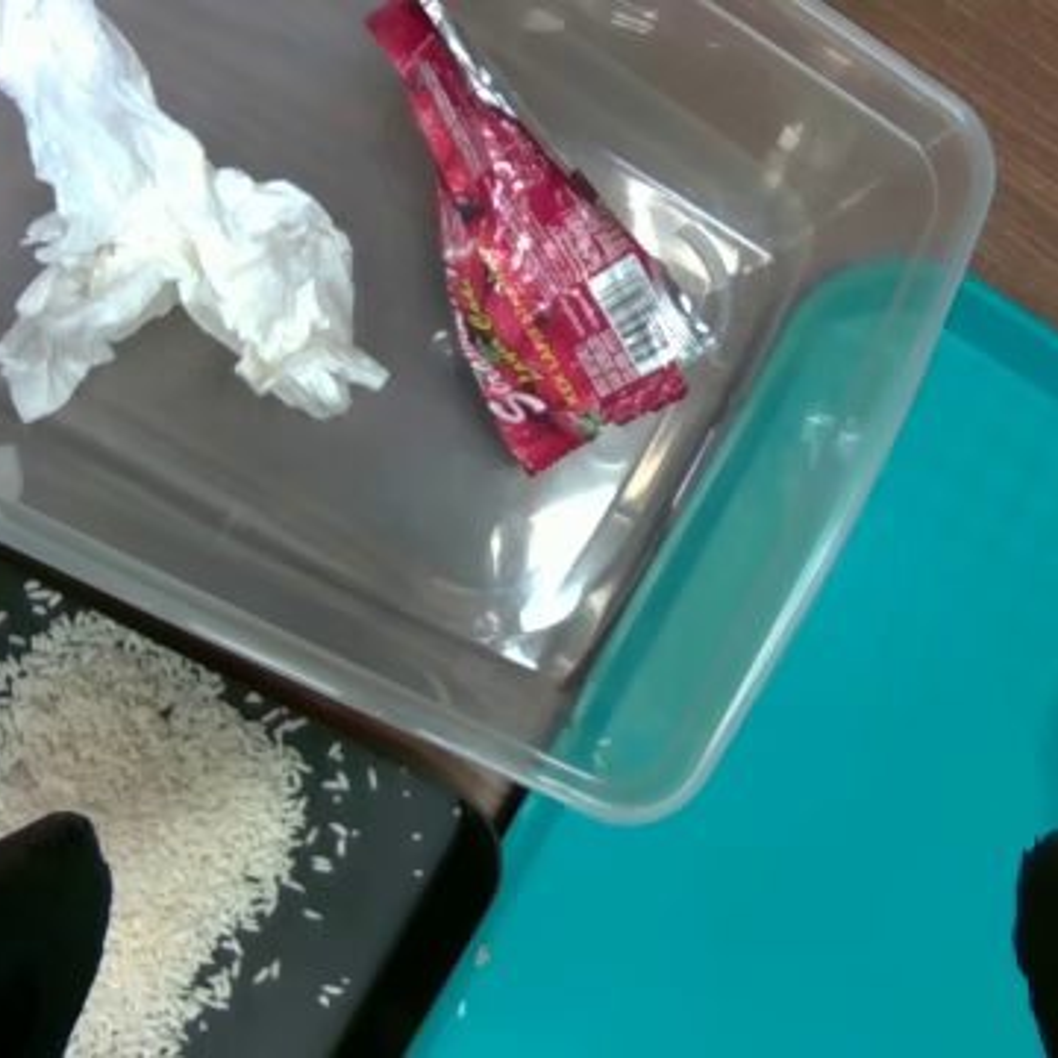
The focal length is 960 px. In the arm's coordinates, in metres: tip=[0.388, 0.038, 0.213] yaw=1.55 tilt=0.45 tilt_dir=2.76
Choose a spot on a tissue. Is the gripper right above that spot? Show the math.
Tissue: at (168, 233)
Where the gripper would land: (447, 609)
Gap right in the picture ≈ -0.074 m
Gap up in the picture ≈ 0.102 m
Picture right, in the arm's axes = (cos(yaw), sin(yaw)) = (cos(1.55), sin(1.55)) = (0.021, 1.000)
Picture up, in the arm's axes = (-sin(yaw), cos(yaw)) = (-1.000, 0.021)
Move = gap right · picture right + gap up · picture up = -0.074 · (0.021, 1.000) + 0.102 · (-1.000, 0.021) = (-0.104, -0.072) m
Target = tip + move = (0.388, 0.038) + (-0.104, -0.072) = (0.284, -0.034) m
Distance to move = √((-0.104)² + (-0.072)²) = 0.126 m
Lined up (within 0.02 m)? 0.126 ≥ 0.02, so no
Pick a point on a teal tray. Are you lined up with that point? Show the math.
Teal tray: at (777, 924)
Where the gripper would land: (447, 609)
Gap right in the picture ≈ 0.116 m
Gap up in the picture ≈ -0.113 m
Picture right, in the arm's axes = (cos(yaw), sin(yaw)) = (cos(1.55), sin(1.55)) = (0.021, 1.000)
Picture up, in the arm's axes = (-sin(yaw), cos(yaw)) = (-1.000, 0.021)
Move = gap right · picture right + gap up · picture up = 0.116 · (0.021, 1.000) + (-0.113) · (-1.000, 0.021) = (0.115, 0.114) m
Target = tip + move = (0.388, 0.038) + (0.115, 0.114) = (0.503, 0.152) m
Distance to move = √(0.115² + 0.114²) = 0.162 m
Lined up (within 0.02 m)? 0.162 ≥ 0.02, so no
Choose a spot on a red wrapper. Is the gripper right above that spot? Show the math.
Red wrapper: at (580, 339)
Where the gripper would land: (447, 609)
Gap right in the picture ≈ 0.037 m
Gap up in the picture ≈ 0.084 m
Picture right, in the arm's axes = (cos(yaw), sin(yaw)) = (cos(1.55), sin(1.55)) = (0.021, 1.000)
Picture up, in the arm's axes = (-sin(yaw), cos(yaw)) = (-1.000, 0.021)
Move = gap right · picture right + gap up · picture up = 0.037 · (0.021, 1.000) + 0.084 · (-1.000, 0.021) = (-0.083, 0.039) m
Target = tip + move = (0.388, 0.038) + (-0.083, 0.039) = (0.305, 0.077) m
Distance to move = √((-0.083)² + 0.039²) = 0.092 m
Lined up (within 0.02 m)? 0.092 ≥ 0.02, so no
